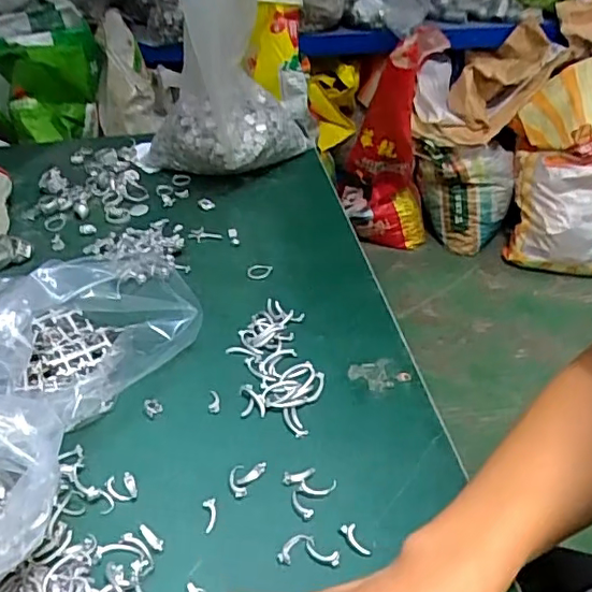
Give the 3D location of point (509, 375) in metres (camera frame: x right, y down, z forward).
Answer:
(0.490, 0.182, 1.406)

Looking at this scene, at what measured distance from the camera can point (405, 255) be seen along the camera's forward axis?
6.198 feet

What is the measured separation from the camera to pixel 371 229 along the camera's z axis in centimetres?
186.1

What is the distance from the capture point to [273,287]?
0.534 m

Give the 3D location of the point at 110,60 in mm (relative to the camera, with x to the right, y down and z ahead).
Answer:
(-440, -557, 1415)

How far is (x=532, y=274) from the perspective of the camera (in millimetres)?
1782

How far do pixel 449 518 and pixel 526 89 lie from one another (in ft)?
5.674

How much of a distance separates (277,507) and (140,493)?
8.7 cm

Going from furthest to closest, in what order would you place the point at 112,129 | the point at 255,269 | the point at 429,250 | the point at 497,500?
the point at 429,250
the point at 112,129
the point at 255,269
the point at 497,500

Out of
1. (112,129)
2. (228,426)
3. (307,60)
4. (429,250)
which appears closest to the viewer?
(228,426)

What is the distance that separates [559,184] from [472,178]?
0.239 meters

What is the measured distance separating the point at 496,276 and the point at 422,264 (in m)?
0.217

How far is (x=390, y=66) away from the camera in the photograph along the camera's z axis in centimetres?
153.5

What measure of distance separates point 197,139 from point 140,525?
408 mm

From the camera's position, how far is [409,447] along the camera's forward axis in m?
0.409

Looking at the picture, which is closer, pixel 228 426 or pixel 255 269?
pixel 228 426

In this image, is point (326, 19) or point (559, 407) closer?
point (559, 407)

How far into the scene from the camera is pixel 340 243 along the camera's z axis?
0.606 m

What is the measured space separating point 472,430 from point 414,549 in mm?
1081

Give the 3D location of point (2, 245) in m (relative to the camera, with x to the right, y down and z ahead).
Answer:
(-0.269, -0.046, 0.546)

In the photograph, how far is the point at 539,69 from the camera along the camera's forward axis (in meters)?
1.767

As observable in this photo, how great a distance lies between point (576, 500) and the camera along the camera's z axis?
31.9 cm
